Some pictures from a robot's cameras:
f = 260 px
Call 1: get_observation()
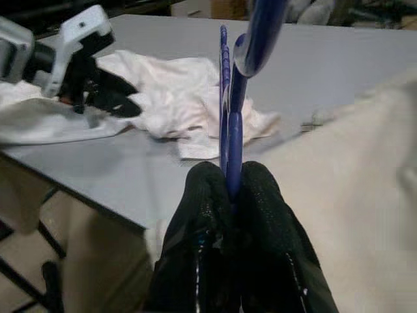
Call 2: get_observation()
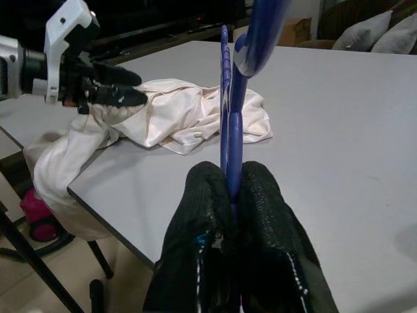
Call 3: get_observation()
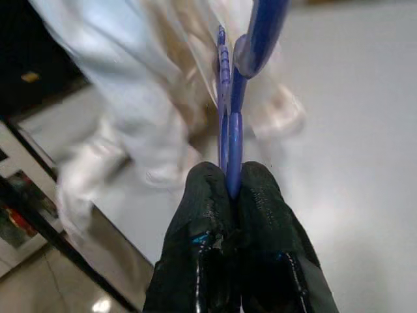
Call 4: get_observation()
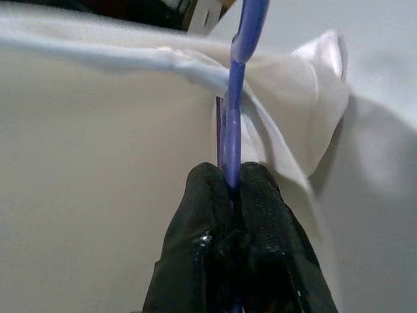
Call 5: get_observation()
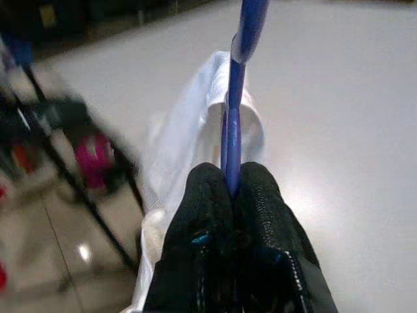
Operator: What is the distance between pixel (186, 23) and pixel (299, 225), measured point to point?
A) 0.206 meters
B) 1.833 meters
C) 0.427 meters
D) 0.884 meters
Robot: D
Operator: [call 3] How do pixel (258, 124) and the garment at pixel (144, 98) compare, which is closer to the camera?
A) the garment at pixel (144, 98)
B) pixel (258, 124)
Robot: A
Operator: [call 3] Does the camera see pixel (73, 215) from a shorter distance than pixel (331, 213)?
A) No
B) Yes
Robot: A
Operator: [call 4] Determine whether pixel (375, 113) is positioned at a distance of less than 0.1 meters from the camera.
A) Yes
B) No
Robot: B
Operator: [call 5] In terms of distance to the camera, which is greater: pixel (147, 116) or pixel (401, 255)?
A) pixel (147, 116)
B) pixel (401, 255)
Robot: A
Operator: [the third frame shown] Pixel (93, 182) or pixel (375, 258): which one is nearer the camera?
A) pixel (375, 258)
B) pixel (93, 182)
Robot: A
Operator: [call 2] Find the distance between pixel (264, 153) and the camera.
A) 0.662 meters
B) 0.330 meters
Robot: B
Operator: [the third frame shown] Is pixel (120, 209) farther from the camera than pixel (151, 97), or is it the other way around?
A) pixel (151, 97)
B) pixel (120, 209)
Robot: B
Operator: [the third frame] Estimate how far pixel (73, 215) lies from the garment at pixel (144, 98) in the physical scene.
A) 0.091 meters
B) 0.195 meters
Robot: B
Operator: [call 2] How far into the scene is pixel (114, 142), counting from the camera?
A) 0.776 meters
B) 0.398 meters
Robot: B
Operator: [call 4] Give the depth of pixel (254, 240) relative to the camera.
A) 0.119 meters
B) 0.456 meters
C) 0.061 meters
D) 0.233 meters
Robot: C
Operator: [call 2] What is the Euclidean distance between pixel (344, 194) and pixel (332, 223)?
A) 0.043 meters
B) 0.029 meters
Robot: A
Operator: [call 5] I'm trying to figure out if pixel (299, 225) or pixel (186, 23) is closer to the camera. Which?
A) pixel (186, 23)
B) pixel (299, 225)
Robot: B
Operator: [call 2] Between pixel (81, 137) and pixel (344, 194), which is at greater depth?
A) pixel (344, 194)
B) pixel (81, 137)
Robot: B
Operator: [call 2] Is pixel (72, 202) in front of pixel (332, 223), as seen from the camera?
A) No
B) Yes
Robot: A
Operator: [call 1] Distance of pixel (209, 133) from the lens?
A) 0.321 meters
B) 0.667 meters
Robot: A
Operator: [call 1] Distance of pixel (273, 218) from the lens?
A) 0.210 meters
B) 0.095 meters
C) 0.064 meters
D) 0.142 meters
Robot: C
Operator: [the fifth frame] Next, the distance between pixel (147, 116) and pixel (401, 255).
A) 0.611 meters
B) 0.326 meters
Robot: B
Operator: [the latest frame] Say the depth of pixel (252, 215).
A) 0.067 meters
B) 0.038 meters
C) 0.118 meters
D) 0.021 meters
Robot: A
